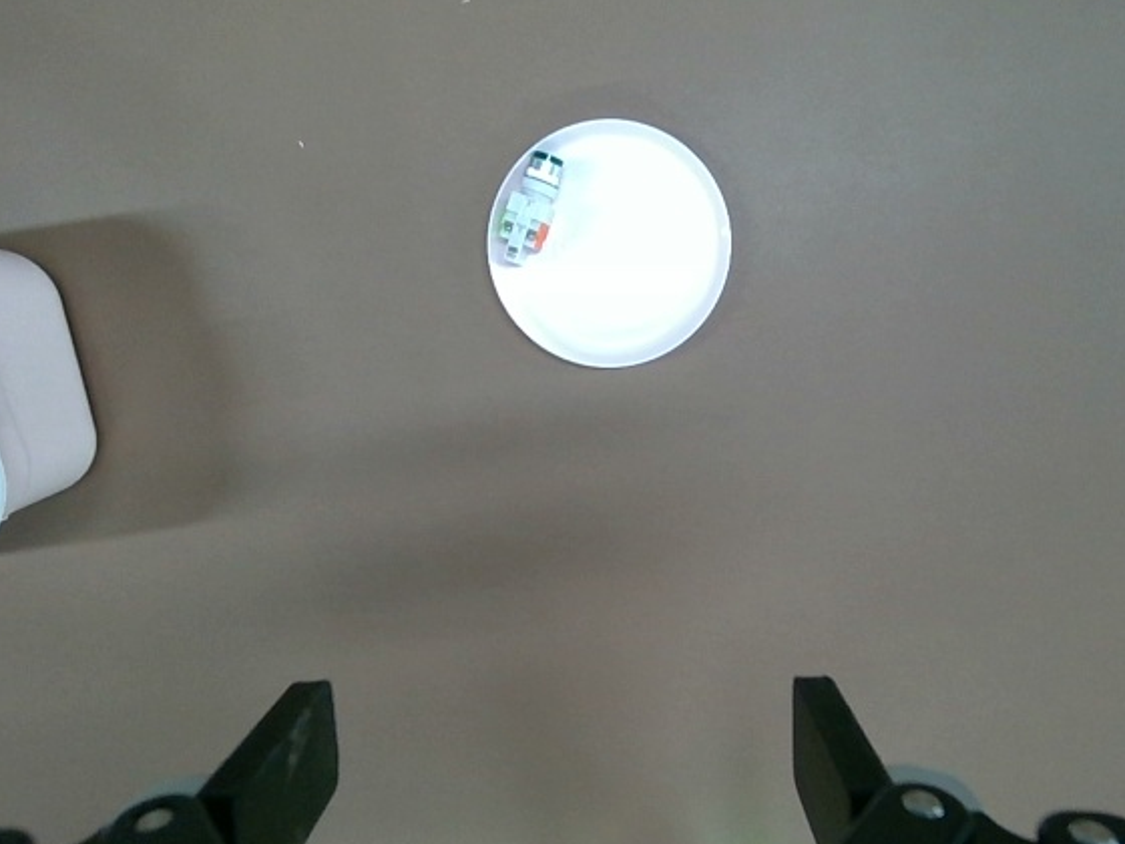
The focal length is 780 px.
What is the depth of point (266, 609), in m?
0.663
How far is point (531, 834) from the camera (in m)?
0.687
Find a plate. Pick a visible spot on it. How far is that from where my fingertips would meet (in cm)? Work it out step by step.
Where the fingertips would meet: at (564, 694), depth ≈ 16.4 cm
Plate: at (625, 278), depth ≈ 60.6 cm
Forward = object depth - fingertip depth = 60.6 - 16.4 = 44.2 cm
Right of the fingertips ≈ 1.9 cm
Down from the fingertips ≈ -16.3 cm
Distance = sqrt(forward^2 + right^2 + down^2) = sqrt(44.2^2 + 1.9^2 + (-16.3)^2) = 47.1 cm
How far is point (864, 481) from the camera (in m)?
0.626
